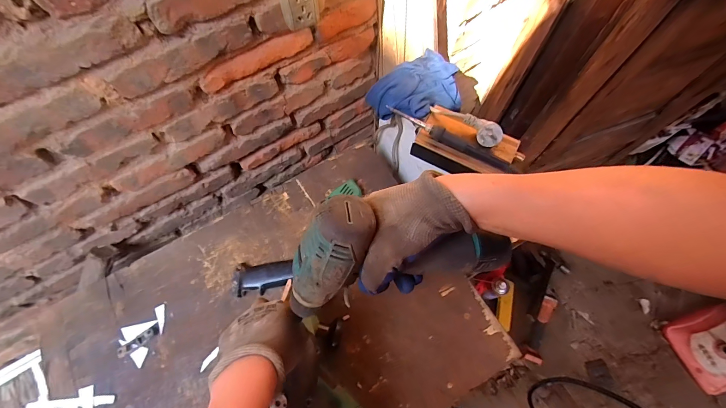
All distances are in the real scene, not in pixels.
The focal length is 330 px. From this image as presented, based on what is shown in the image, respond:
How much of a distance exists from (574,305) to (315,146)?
1.160 meters

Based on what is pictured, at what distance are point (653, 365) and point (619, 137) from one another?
0.836m

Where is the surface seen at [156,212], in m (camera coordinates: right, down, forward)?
(-0.488, 0.020, 0.778)

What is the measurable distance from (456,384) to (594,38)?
65.9 cm

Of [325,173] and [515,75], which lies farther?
[515,75]

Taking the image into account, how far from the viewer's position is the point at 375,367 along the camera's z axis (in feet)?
1.716

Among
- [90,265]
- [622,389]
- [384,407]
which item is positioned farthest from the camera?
[622,389]

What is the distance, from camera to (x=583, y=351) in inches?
47.42

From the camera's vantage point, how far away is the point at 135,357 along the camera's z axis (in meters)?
0.544

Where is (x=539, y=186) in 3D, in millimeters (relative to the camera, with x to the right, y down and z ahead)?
(127, -13, 237)

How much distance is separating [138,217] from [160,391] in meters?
0.402

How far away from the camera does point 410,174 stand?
66.9cm

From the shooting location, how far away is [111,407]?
521 millimetres

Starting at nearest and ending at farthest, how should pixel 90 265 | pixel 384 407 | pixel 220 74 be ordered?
pixel 384 407 → pixel 220 74 → pixel 90 265

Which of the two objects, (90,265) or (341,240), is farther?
(90,265)

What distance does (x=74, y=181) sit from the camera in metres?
0.595

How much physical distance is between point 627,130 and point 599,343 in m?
0.773

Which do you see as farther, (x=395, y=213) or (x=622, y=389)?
(x=622, y=389)

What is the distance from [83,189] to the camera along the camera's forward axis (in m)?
0.616

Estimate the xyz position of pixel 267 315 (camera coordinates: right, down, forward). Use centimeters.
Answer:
(-10.8, 12.5, 36.9)

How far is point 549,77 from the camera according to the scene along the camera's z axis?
740mm

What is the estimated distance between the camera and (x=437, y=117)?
51.9cm

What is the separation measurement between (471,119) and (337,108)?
44.3 centimetres
